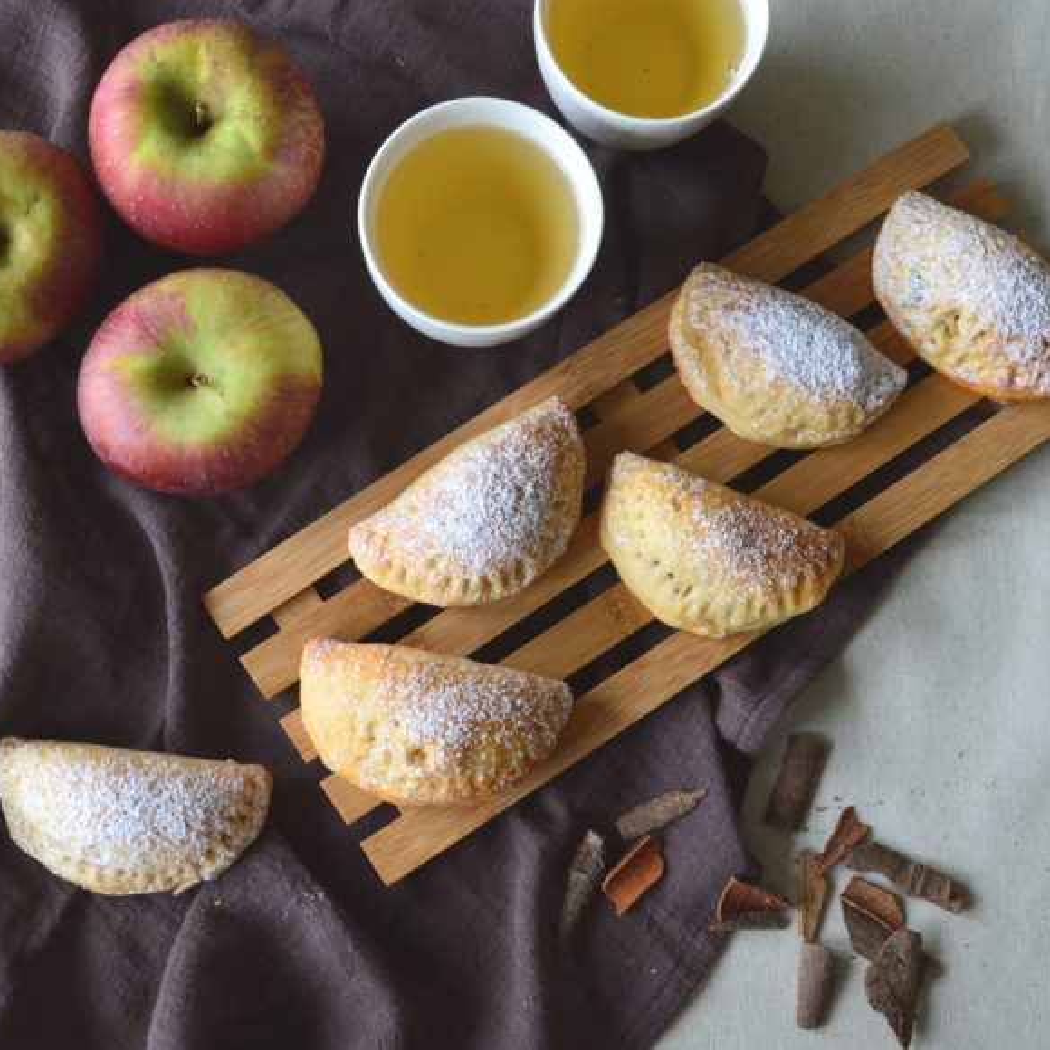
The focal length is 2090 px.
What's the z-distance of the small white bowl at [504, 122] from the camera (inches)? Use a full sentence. The z-distance from the camera to the small white bowl at [504, 122] is 25.4 in.
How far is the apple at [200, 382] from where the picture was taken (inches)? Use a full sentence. The range from the camera to the apple at [200, 382] is 24.9 in.
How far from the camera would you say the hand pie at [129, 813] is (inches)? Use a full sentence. Seen from the camera, the hand pie at [129, 813] lies at a depth of 25.3 in.
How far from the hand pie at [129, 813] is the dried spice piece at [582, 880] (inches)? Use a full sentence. In the real scene, the dried spice piece at [582, 880] and the hand pie at [129, 813] are separated by 5.6 in, point to point.
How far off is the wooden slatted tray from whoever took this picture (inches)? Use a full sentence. Relative to the camera, the wooden slatted tray sits at a depth of 26.4 in.
